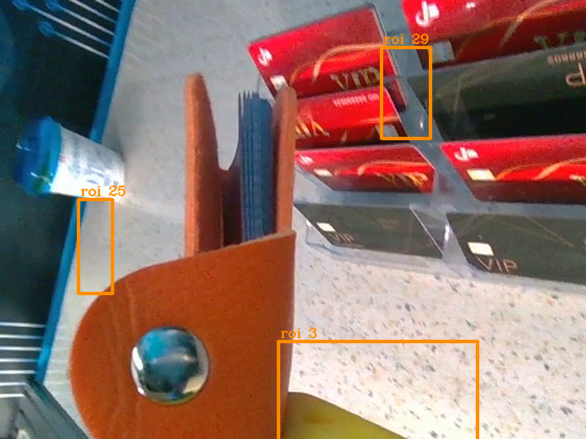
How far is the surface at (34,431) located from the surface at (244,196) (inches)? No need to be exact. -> approx. 28 inches
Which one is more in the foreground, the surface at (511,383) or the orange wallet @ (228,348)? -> the orange wallet @ (228,348)
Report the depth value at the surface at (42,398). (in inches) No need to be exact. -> approx. 25 inches
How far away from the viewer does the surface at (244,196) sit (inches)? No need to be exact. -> approx. 3 inches
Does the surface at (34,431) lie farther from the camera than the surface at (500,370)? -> yes
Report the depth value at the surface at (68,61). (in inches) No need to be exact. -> approx. 27 inches
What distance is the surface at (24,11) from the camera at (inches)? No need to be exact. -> approx. 25 inches
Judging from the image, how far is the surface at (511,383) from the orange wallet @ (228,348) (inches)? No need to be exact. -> approx. 9 inches
